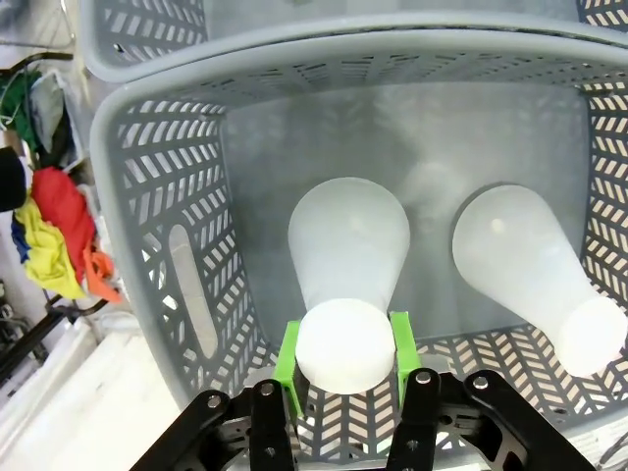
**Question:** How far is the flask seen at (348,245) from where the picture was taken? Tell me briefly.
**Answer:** Roughly 18.0 centimetres.

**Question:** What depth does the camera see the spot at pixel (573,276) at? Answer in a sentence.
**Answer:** I'd estimate 14.8 centimetres.

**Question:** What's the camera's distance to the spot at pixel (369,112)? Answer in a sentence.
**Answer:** The camera is 22.4 centimetres from the spot at pixel (369,112).

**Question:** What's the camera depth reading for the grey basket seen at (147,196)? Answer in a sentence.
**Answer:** I'd say 15.5 centimetres.

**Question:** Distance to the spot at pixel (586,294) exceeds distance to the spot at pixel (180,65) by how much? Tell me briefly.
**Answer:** Estimated 2.1 centimetres.

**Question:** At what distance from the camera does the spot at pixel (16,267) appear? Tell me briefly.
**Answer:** Depth: 142.1 centimetres.

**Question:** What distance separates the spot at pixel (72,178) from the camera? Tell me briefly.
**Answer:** Somewhere near 107.7 centimetres.

